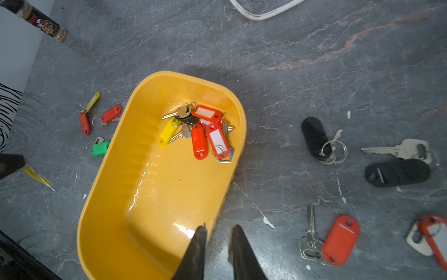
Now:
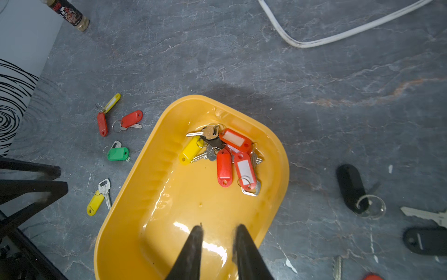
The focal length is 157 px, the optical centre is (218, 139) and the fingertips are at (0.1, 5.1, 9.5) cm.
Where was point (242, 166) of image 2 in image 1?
[214, 136]
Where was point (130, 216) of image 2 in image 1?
[112, 200]
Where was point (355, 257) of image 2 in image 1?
[325, 202]
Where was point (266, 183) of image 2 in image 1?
[238, 148]
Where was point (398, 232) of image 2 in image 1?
[361, 171]
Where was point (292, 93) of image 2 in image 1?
[255, 62]
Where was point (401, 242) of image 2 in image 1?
[364, 179]
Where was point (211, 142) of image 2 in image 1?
[185, 120]
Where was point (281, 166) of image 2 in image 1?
[242, 125]
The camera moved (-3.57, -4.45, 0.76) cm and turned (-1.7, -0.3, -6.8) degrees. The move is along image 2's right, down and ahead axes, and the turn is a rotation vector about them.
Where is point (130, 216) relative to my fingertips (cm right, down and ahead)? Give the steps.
Same point in image 1: (112, 200)
Lens distortion: small
With the camera's turn undone = (112, 200) rotated by (1.7, 0.3, 6.8) degrees = (108, 182)
Disparity in y = 182 − 216 = -34 px
Pixels from centre = 182 − 139 = 43 px
Depth = (focal length × move down − pixels from centre × move ahead) / disparity = (157 × (-4.45) − 43 × 0.76) / (-34) = (-698.65 − 32.68) / (-34) = -731.33 / (-34) = 21.5 cm
Right of the camera ≈ -12.1 cm
Down from the camera ≈ 9.9 cm
From the fingertips = (right, down, depth) − fingertips = (-12.1, 9.9, 21.5) − (0.1, 5.1, 9.5) = (-12.2, 4.8, 12.0) cm
Is that point where the fingertips would close? no
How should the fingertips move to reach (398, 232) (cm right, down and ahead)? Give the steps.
Same point in image 1: (361, 171)
Lens distortion: small, but non-square pixels can throw off triangulation
Depth by eye ≈ 16.2 cm
Right of the camera ≈ 18.7 cm
Down from the camera ≈ 9.0 cm
From the fingertips = (right, down, depth) − fingertips = (18.7, 9.0, 16.2) − (0.1, 5.1, 9.5) = (18.6, 3.9, 6.7) cm
Is that point where the fingertips would close? no
